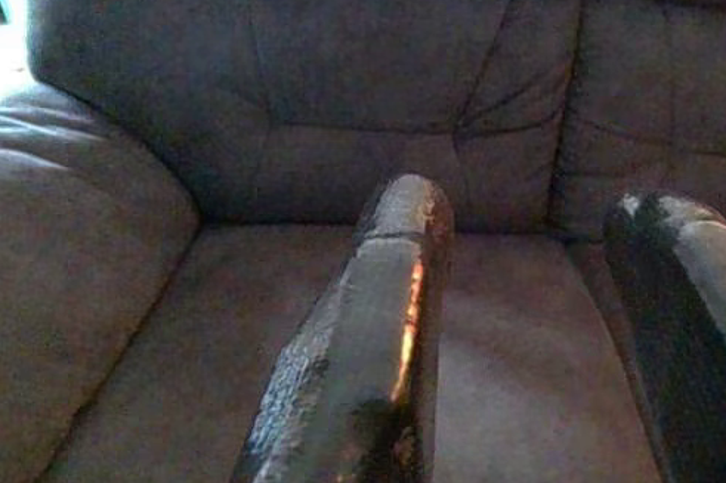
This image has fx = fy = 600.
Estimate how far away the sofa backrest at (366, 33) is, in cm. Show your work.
Actual size ≈ 63.5 cm
Endpoints: (28, 33), (574, 33)
Size in pixels = 574 - 28 = 546 px
Distance = focal length × actual size / size in pixels = 600 × 63.5 / 546 = 69.8 cm
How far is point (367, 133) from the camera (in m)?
0.708
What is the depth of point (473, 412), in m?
0.501
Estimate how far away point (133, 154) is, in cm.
65.6
